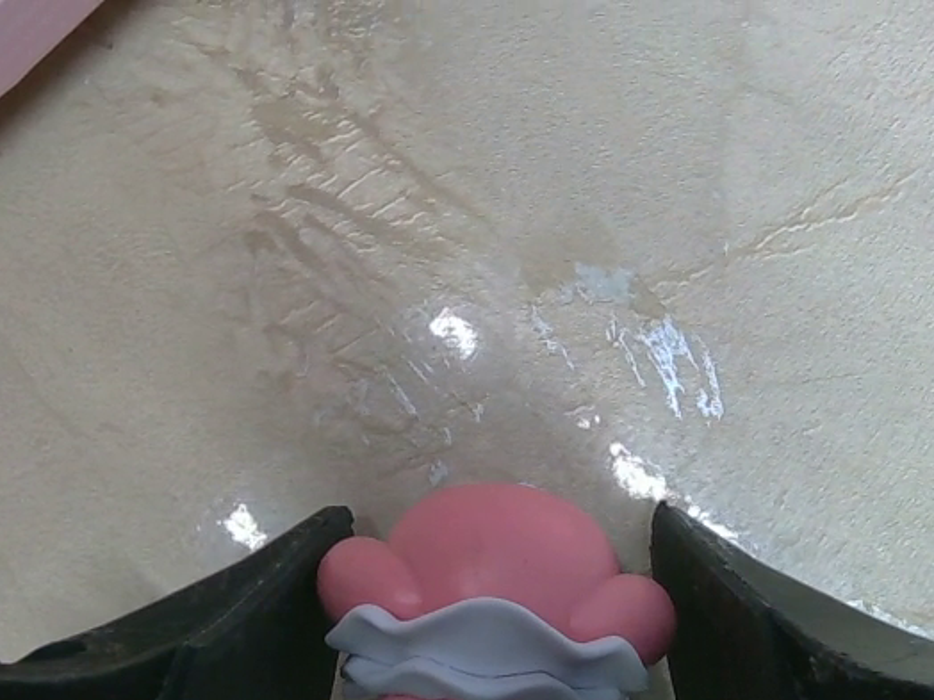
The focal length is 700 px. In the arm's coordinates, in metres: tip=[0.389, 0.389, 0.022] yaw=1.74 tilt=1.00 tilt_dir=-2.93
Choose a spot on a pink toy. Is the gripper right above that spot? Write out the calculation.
Pink toy: at (489, 597)
Spot straight below the gripper: (499, 522)
Offset right in the picture ≈ 0.001 m
Offset up in the picture ≈ -0.011 m
Picture right, in the arm's axes = (cos(yaw), sin(yaw)) = (cos(1.74), sin(1.74)) = (-0.168, 0.986)
Picture up, in the arm's axes = (-sin(yaw), cos(yaw)) = (-0.986, -0.168)
Move = offset right × picture right + offset up × picture up = 0.001 × (-0.168, 0.986) + (-0.011) × (-0.986, -0.168) = (0.011, 0.003) m
New position = tip + move = (0.389, 0.389) + (0.011, 0.003) = (0.400, 0.392) m
Distance to move = √(0.011² + 0.003²) = 0.011 m
Lined up (within 0.02 m)? 0.011 < 0.02, so yes
